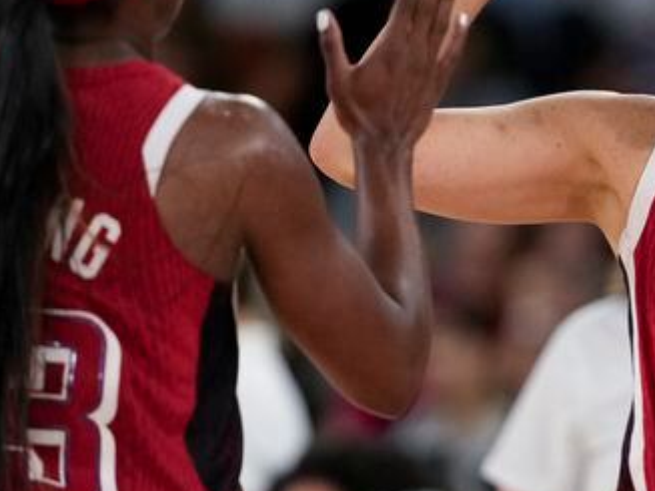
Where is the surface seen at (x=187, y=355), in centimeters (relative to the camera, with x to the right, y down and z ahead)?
(-19, 15, 800)

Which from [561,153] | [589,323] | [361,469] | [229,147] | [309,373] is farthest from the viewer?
[309,373]

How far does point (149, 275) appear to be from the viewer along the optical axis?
7902mm

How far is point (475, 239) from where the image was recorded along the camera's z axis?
21462 mm

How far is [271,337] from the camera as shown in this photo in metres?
17.6

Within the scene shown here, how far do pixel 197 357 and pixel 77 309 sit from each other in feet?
0.72

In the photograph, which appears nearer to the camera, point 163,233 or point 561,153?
point 163,233

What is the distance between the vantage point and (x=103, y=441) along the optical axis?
26.0 feet

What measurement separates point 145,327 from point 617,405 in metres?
3.89

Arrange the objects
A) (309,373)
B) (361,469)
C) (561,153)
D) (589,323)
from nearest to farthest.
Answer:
(561,153)
(589,323)
(361,469)
(309,373)

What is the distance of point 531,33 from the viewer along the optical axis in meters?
23.5

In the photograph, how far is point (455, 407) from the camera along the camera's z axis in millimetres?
19421

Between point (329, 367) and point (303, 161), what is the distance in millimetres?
298

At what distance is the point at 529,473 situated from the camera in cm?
1182

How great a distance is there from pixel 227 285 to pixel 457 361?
11.3 metres

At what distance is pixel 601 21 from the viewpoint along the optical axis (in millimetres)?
23429

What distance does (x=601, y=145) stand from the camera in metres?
9.43

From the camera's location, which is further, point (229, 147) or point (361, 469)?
point (361, 469)

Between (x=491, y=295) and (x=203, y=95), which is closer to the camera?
(x=203, y=95)

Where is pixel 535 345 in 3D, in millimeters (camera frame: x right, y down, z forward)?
(709, 341, 19617)

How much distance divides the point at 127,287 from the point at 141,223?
0.09m

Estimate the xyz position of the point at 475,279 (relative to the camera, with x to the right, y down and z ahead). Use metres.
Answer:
(0.55, 0.13, 21.35)

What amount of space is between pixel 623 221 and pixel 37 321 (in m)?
1.79
